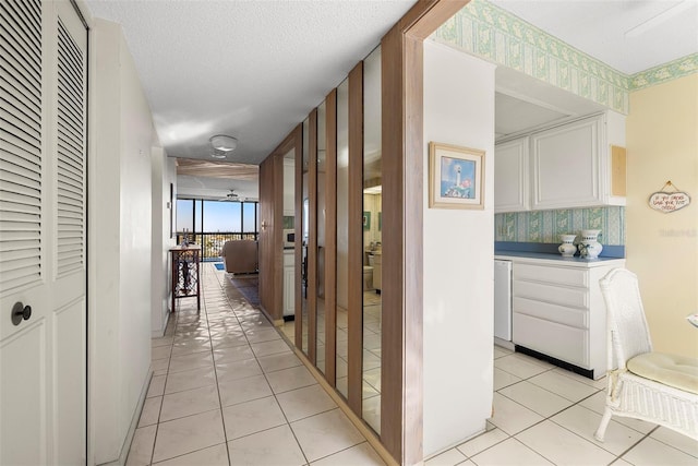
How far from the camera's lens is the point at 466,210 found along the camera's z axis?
1.71 m

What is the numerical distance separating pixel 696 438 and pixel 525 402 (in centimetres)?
83

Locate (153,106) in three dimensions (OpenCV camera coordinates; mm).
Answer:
(-1602, -1035, 2498)

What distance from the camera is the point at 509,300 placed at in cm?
302

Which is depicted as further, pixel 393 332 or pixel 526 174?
pixel 526 174

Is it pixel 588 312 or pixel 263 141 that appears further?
pixel 263 141

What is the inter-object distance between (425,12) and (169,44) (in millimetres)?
1364

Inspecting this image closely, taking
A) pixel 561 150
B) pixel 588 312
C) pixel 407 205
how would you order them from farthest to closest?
pixel 561 150
pixel 588 312
pixel 407 205

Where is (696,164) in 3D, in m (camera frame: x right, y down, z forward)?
(2.76, -0.55, 2.42)

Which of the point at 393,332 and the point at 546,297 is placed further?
the point at 546,297

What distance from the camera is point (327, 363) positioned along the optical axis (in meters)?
2.33

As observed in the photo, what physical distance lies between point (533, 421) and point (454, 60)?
88.3 inches

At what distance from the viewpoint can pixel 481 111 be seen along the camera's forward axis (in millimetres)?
1793

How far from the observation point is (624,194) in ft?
9.22

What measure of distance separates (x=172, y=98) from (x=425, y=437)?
9.35ft

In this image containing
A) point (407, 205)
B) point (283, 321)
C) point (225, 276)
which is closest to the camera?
point (407, 205)

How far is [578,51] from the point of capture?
2375mm

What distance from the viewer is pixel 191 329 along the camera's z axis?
3.78 meters

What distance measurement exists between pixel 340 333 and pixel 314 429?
0.60m

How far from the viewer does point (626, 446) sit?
172cm

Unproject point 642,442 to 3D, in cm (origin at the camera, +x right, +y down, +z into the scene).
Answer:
(169, 120, 175)

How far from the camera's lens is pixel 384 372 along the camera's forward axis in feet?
5.27

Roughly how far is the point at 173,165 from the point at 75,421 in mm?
3840
